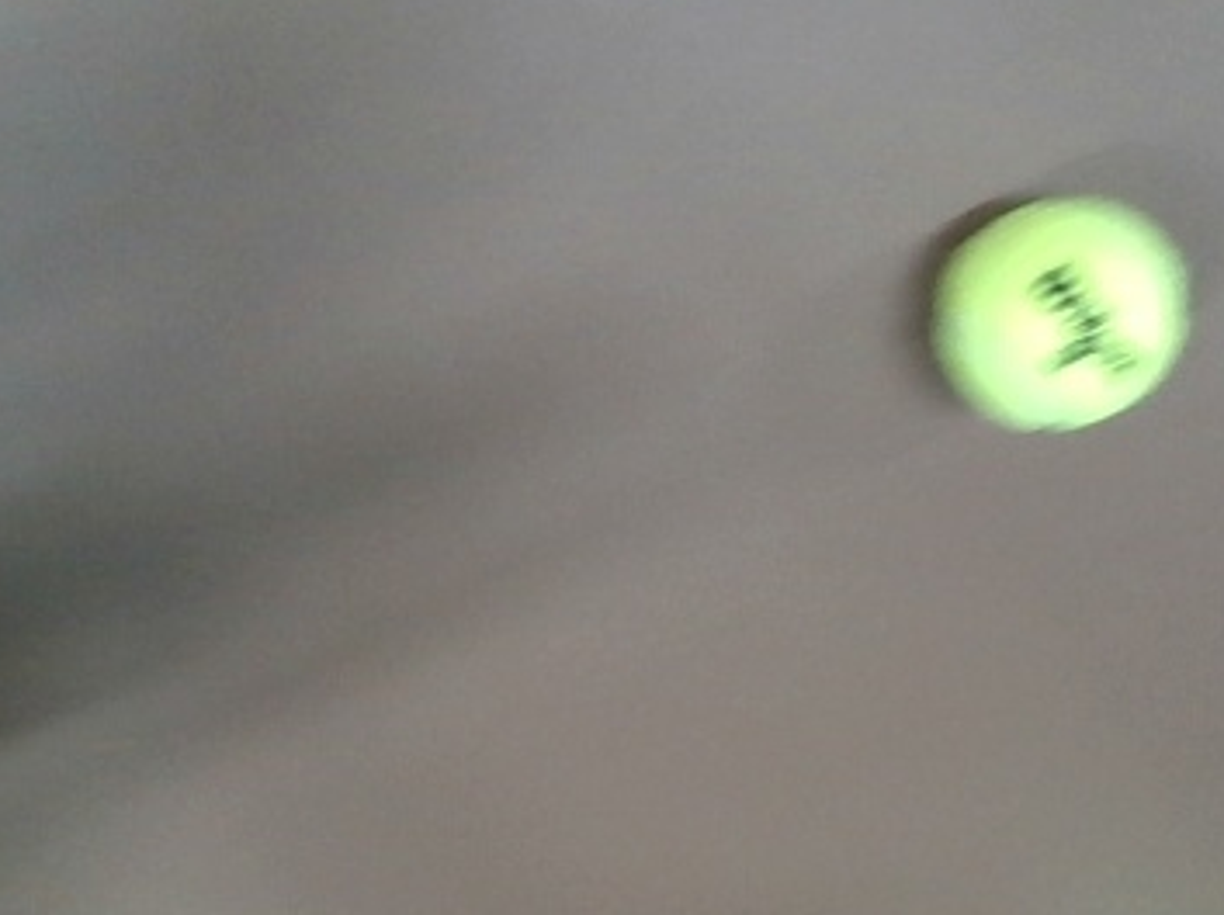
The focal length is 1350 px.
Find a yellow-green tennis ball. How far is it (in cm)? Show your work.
Pixel: (1059, 306)
Opposite edges: (934, 313), (1187, 313)
Size in pixels = 1187 - 934 = 253 px
Physical size ≈ 7.3 cm
Depth = focal length * physical size / size in pixels = 1350 * 7.3 / 253 = 39.0 cm
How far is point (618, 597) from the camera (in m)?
0.467
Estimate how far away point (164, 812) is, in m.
0.480
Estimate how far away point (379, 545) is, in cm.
44.2
